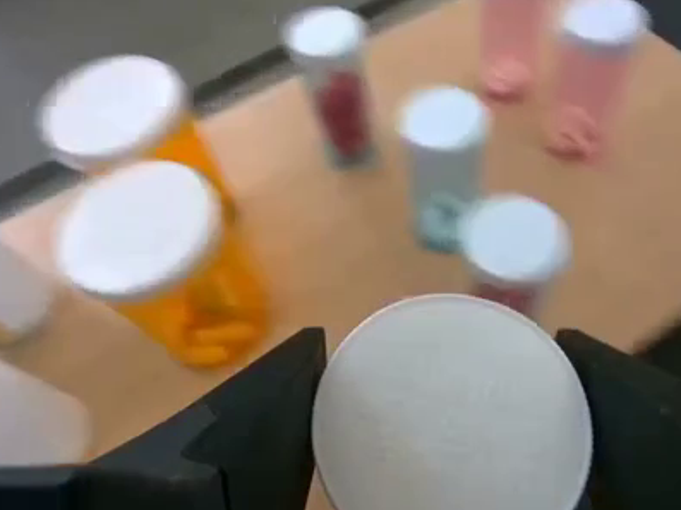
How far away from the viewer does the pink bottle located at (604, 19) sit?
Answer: 183 millimetres
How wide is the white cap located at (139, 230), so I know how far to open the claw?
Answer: 45 millimetres
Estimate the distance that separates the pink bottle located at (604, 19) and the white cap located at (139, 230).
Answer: 160 millimetres
